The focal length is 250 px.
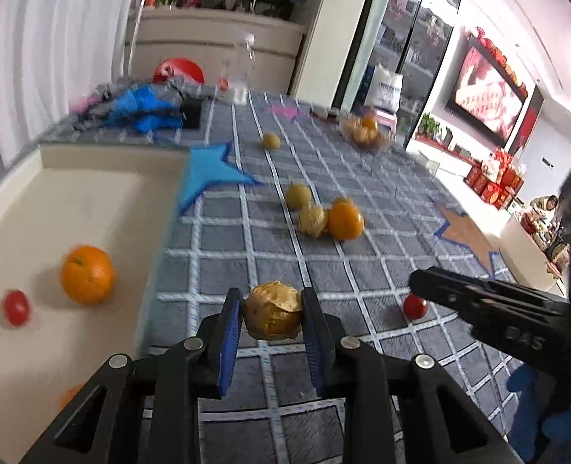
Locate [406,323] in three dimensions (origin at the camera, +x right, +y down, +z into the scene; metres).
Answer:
(0.104, 0.077, 0.187)

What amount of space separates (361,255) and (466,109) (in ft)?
10.337

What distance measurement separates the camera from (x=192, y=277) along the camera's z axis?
0.168 meters

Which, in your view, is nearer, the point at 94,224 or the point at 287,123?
the point at 94,224

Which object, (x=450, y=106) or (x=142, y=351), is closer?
(x=142, y=351)

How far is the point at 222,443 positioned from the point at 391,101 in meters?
2.034

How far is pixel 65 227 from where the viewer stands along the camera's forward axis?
0.505 ft

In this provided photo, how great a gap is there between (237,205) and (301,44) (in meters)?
1.586

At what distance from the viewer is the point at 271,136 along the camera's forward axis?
0.337 m

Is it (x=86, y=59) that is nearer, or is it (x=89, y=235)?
(x=89, y=235)

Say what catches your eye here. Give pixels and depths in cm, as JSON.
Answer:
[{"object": "tray", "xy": [71, 198], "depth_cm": 17.8}]

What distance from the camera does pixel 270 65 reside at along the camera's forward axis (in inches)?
53.59

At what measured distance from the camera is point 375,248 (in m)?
0.248

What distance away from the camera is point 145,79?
1175 mm

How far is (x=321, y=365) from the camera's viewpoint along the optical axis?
0.071 meters

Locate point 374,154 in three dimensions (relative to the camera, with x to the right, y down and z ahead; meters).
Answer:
(0.179, -0.154, 0.469)

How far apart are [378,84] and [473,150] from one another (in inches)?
86.31

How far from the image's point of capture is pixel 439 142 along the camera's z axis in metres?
2.426
